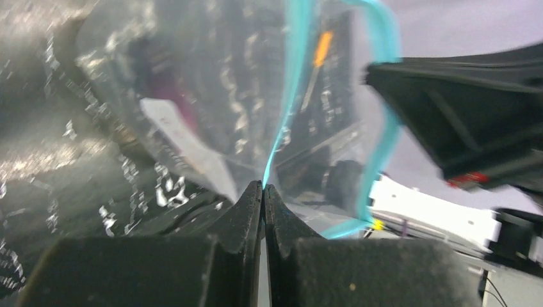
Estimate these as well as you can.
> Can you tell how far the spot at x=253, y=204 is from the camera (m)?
Roughly 0.109 m
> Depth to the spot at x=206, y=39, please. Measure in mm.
Roughly 356 mm
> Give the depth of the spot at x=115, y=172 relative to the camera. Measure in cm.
Roughly 30.1 cm
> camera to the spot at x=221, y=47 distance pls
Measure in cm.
Roughly 37.6 cm
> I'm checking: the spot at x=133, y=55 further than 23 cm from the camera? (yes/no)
Yes
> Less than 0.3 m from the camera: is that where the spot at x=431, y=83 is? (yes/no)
Yes
